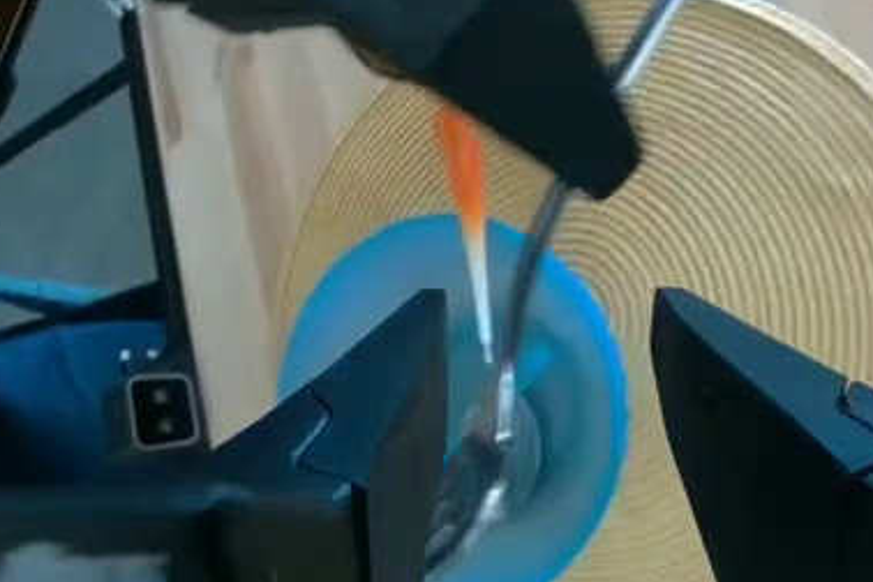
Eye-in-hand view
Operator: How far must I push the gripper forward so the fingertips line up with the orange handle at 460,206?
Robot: Around 20.1 centimeters to go.
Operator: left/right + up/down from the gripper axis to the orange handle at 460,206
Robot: You'd move 2.4 centimeters to the left and 5.8 centimeters down.
